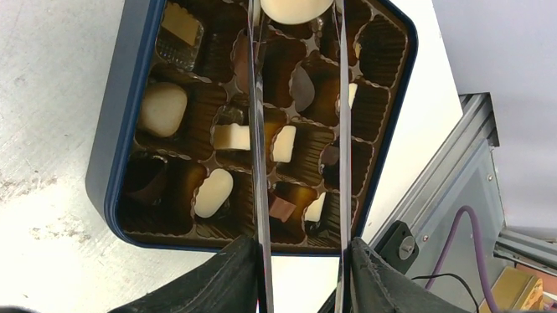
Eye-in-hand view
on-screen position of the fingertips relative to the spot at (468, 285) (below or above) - above
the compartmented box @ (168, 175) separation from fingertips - 11 centimeters
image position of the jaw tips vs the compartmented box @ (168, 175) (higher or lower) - lower
